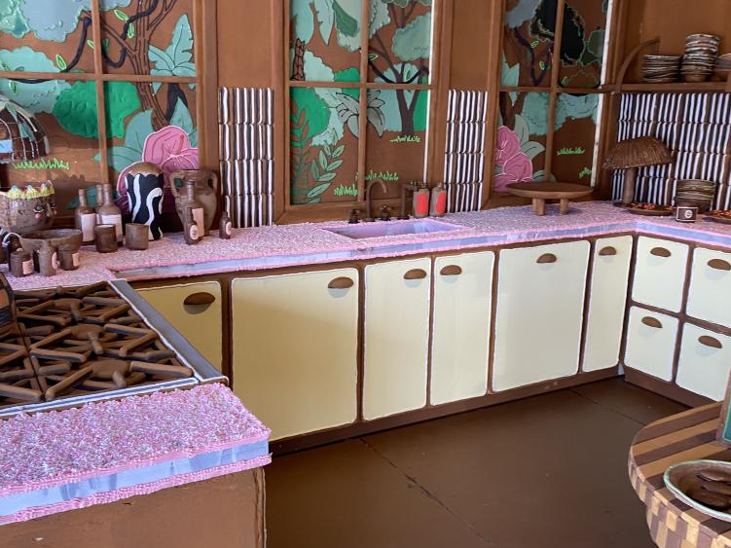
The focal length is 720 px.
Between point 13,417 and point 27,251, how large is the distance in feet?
4.74

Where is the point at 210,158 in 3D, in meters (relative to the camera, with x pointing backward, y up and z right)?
(-3.65, 0.59, -0.79)

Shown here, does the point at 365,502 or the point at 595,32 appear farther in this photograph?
the point at 595,32

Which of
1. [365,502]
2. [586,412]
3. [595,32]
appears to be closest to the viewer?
[365,502]

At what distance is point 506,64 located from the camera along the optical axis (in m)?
4.49

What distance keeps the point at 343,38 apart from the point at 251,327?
173 centimetres

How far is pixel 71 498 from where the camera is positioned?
1295mm

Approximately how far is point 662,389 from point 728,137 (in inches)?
62.3

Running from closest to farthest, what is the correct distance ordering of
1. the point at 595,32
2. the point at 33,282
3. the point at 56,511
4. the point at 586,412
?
the point at 56,511, the point at 33,282, the point at 586,412, the point at 595,32

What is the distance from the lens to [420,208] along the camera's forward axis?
13.9 ft

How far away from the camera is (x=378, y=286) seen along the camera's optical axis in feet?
11.5

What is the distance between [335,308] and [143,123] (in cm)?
130

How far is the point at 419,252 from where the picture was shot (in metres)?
3.61

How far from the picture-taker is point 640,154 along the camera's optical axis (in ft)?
15.2

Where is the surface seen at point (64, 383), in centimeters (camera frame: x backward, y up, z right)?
(-165, -25, -70)

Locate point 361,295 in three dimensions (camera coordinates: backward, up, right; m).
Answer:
(-3.47, -0.10, -0.02)

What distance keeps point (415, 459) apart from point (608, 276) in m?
1.71

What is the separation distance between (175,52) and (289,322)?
4.72ft

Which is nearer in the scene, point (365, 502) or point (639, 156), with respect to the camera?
point (365, 502)

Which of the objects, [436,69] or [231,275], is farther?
[436,69]

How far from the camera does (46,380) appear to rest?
170cm

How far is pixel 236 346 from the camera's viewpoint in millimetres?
3186

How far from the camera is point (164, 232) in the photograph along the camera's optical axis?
3.61 metres
